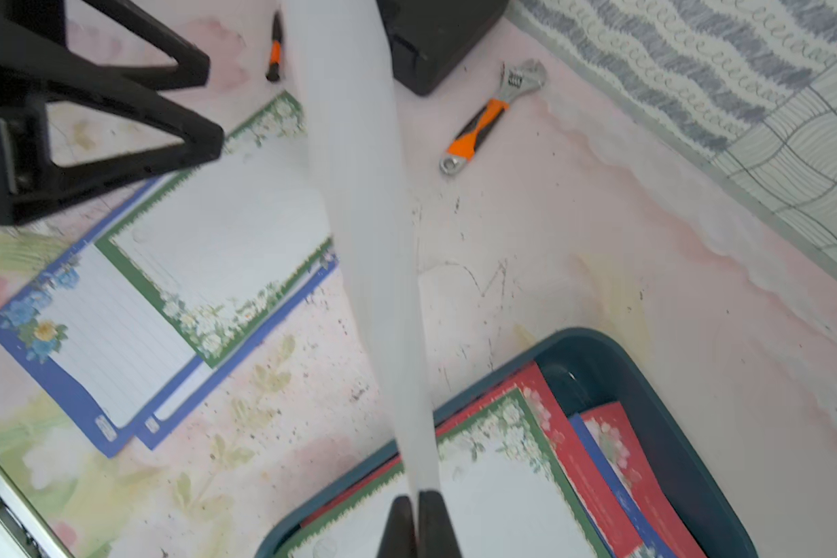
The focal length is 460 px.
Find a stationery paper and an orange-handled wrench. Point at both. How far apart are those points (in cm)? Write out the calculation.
Stationery paper: at (160, 299), depth ≈ 43.1 cm
Orange-handled wrench: at (522, 78), depth ≈ 56.6 cm
Offset across the image ≈ 44.7 cm
Depth offset = 56.6 - 43.1 = 13.5 cm
Total distance = √(offset across the image² + depth offset²) = √(44.7² + 13.5²) = 46.7 cm
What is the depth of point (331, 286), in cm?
45.9
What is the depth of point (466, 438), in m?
0.41
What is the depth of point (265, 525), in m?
0.38
